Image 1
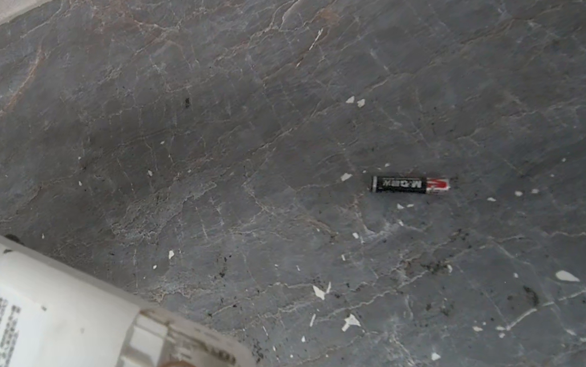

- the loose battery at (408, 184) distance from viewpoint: 27.3 centimetres
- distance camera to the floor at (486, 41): 30.1 centimetres
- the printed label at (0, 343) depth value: 9.9 centimetres
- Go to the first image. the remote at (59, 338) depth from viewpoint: 9.8 centimetres
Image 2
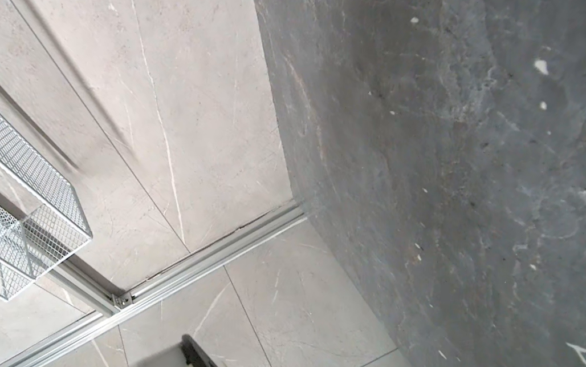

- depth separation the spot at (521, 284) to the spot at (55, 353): 41.0 centimetres
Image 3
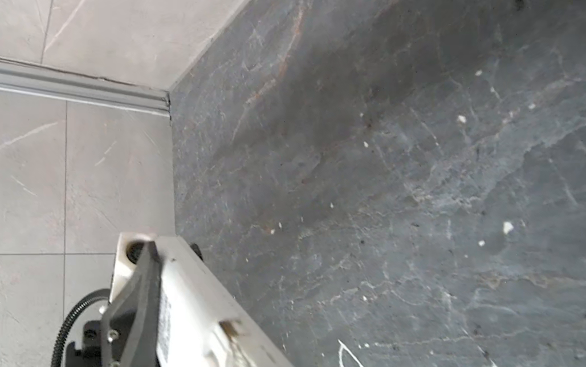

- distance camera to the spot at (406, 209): 31.5 centimetres
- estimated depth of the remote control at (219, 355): 11.6 centimetres
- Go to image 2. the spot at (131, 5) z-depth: 38.4 centimetres
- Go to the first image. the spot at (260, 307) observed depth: 26.5 centimetres
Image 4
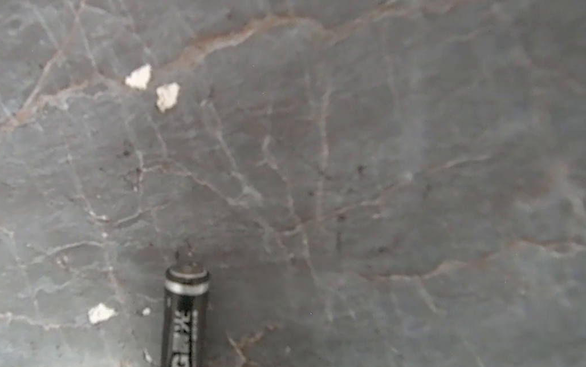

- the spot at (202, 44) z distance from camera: 8.3 centimetres
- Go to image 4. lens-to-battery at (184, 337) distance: 8.5 centimetres
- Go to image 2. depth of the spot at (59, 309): 64.0 centimetres
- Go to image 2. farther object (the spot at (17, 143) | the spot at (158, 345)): the spot at (158, 345)
